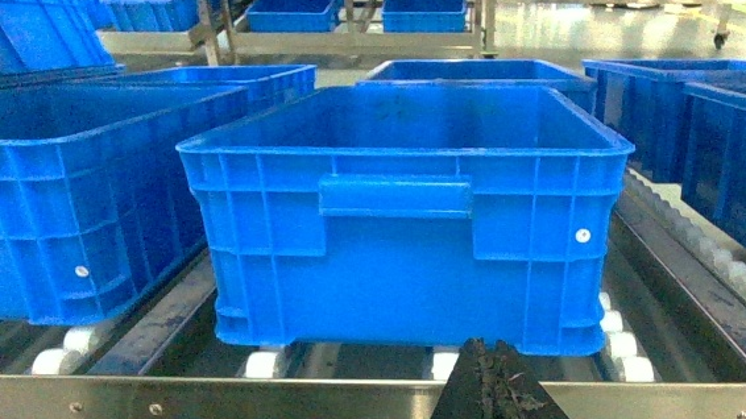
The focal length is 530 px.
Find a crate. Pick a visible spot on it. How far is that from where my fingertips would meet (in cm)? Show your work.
Where the fingertips would meet: at (476, 359), depth ≈ 10.1 cm
Crate: at (376, 211), depth ≈ 35.3 cm
Forward = object depth - fingertip depth = 35.3 - 10.1 = 25.2 cm
Right of the fingertips ≈ -4.4 cm
Down from the fingertips ≈ -4.2 cm
Total distance = √(forward² + right² + down²) = √(25.2² + (-4.4)² + (-4.2)²) = 25.9 cm
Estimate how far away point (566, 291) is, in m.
0.389
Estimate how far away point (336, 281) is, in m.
0.396
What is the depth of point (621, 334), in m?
0.444
